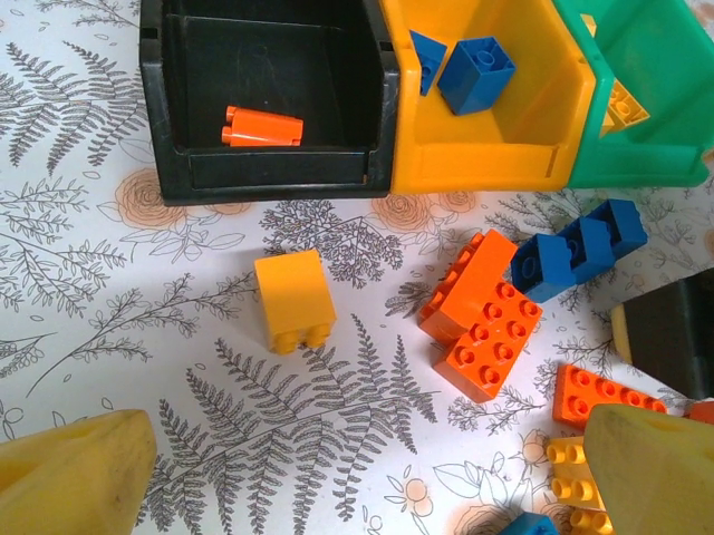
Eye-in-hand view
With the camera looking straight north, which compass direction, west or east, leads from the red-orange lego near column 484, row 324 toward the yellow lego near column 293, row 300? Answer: west
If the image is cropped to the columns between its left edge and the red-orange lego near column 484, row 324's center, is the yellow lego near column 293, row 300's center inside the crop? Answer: yes
